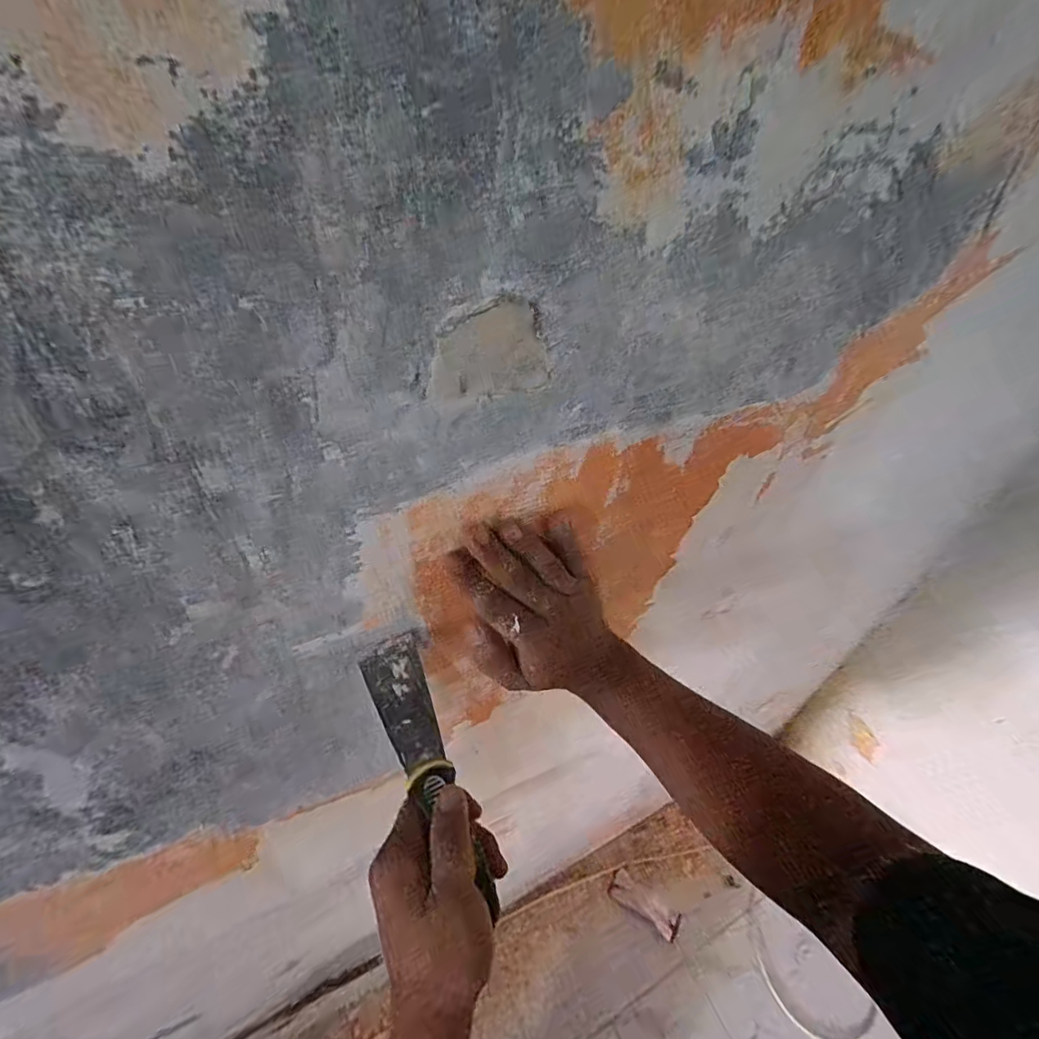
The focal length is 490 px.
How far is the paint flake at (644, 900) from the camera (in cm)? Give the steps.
Edges: (610, 879), (678, 932)
Physical span parallel to the image plane ≈ 20.9 cm
Span in pixels = √((678 - 610)² + (932 - 879)²) = 86 px
Depth = focal length × physical span / span in pixels = 490 × 20.9 / 86 = 119.1 cm
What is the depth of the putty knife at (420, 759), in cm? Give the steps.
Edges: (398, 634), (492, 923)
Physical span parallel to the image plane ≈ 19.7 cm
Span in pixels = √((492 - 398)² + (923 - 634)²) = 304 px
Depth = focal length × physical span / span in pixels = 490 × 19.7 / 304 = 31.8 cm
